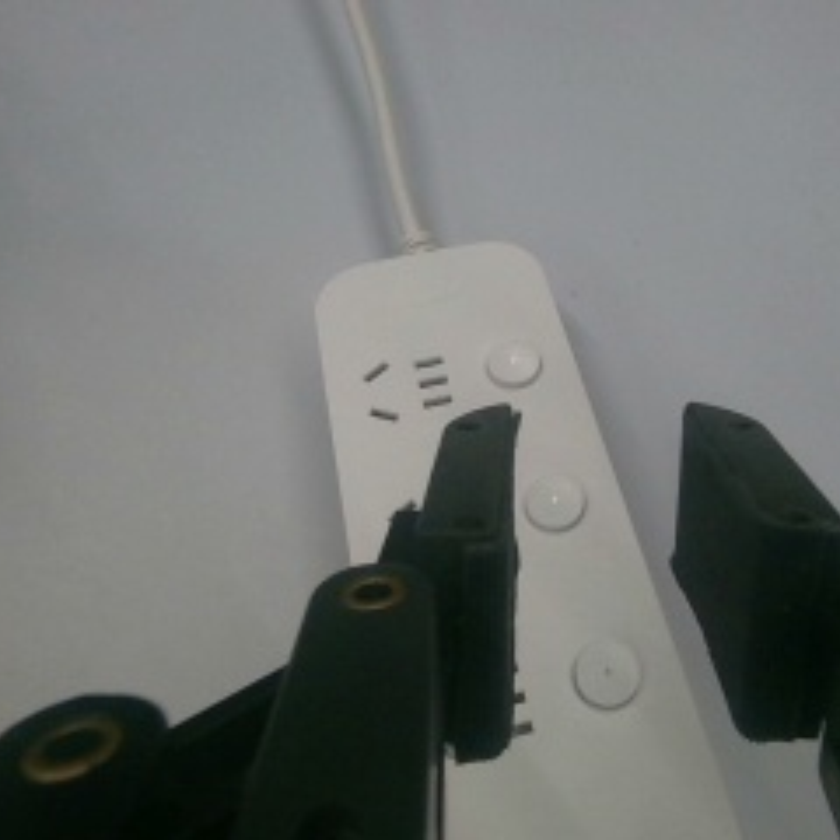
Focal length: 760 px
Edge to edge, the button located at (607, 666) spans 1.4cm.
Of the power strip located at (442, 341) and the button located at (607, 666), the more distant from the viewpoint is the power strip.
